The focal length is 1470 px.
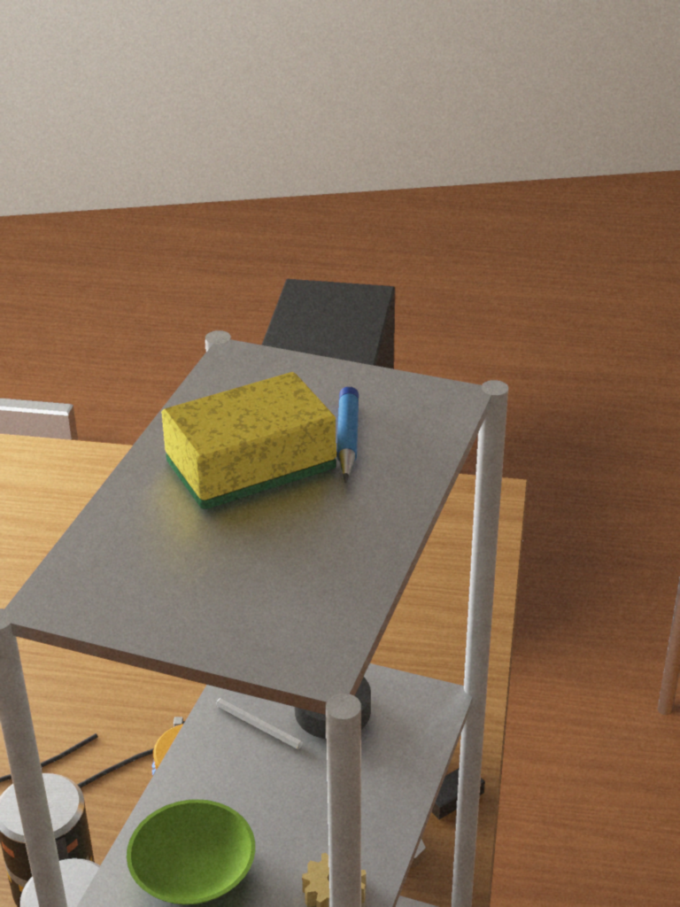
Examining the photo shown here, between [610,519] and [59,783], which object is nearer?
[59,783]

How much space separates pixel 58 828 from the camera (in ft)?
3.944

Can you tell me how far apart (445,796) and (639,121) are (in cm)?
348.4

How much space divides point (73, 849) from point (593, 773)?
1.557 m

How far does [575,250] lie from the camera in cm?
416.2

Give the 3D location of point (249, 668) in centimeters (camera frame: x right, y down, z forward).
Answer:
(-4.5, 10.7, 73.2)

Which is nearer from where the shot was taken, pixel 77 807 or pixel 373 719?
pixel 373 719

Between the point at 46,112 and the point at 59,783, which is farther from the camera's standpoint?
the point at 46,112

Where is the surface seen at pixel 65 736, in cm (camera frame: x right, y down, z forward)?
(-26.8, 27.6, 143.1)

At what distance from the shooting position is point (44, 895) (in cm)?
88.5

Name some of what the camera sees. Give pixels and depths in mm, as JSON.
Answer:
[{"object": "sponge", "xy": [249, 439], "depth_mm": 826}, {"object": "bowl", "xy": [190, 851], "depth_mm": 969}]

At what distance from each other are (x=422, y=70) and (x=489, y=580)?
3.470 meters

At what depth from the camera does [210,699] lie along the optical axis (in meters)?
1.087

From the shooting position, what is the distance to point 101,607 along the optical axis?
770mm

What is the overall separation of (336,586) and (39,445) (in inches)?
43.63

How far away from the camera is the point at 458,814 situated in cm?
117.2

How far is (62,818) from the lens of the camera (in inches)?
47.65

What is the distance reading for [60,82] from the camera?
415.0 cm
